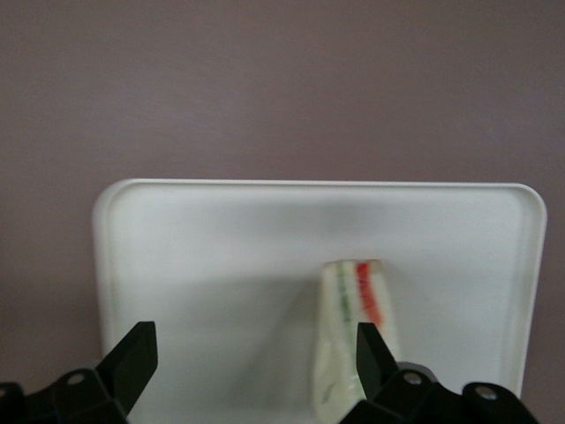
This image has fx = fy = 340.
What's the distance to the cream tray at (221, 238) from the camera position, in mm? Somewhere near 284mm.
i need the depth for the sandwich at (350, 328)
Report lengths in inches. Maybe 9.6in.
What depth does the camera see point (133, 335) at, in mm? Somewhere near 132mm.
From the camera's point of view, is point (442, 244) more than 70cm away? no
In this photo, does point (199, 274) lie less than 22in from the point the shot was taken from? yes
